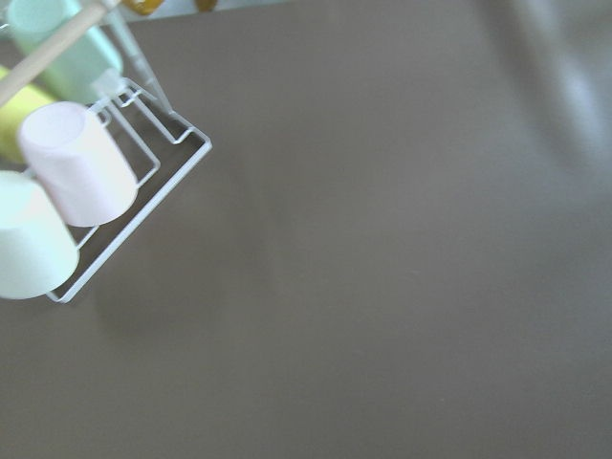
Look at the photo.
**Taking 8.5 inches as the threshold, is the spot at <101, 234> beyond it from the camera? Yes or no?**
yes

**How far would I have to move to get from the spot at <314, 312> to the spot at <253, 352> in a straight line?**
approximately 2.6 inches

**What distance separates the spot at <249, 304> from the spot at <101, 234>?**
approximately 6.3 inches

